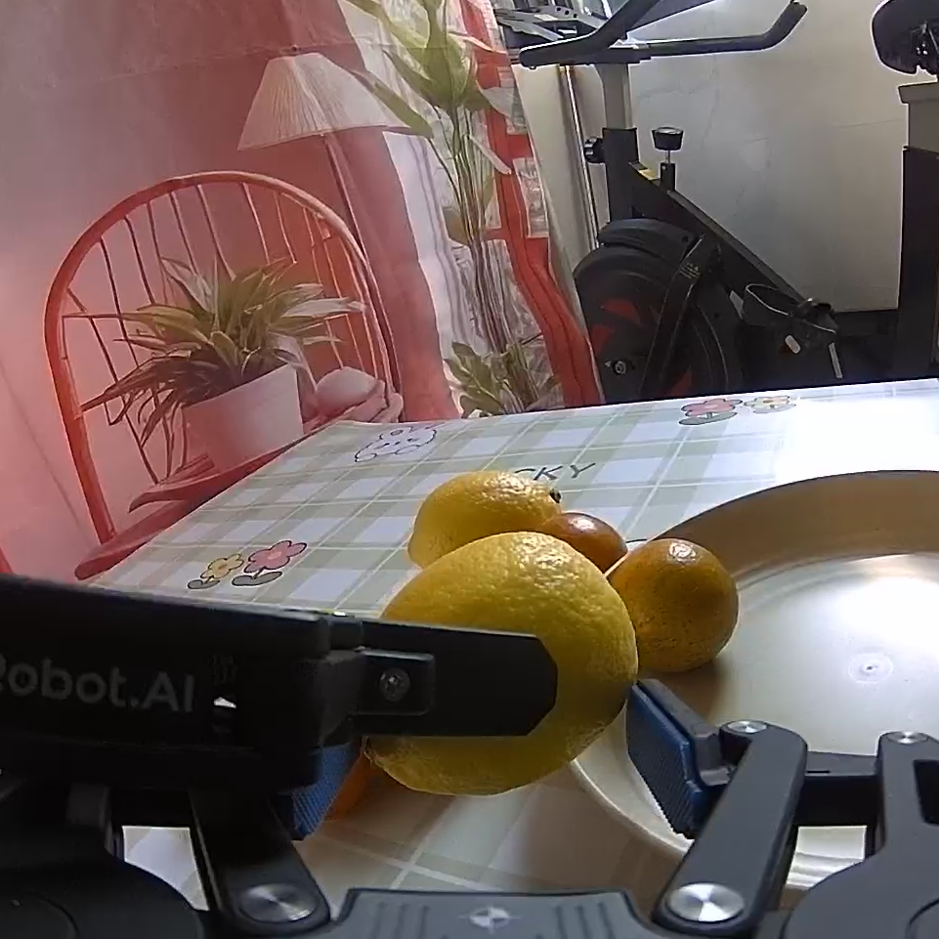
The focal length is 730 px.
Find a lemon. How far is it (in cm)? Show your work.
Location: (471, 506)
Edge pixels: (412, 530), (545, 487)
Size in the image = √((545 − 412)² + (530 − 487)²) = 140 px
Real size ≈ 5.6 cm
Depth = focal length × real size ÷ size in the image = 730 × 5.6 ÷ 140 = 29.2 cm
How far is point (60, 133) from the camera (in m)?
0.571
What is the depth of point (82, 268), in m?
0.613
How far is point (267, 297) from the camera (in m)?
0.746
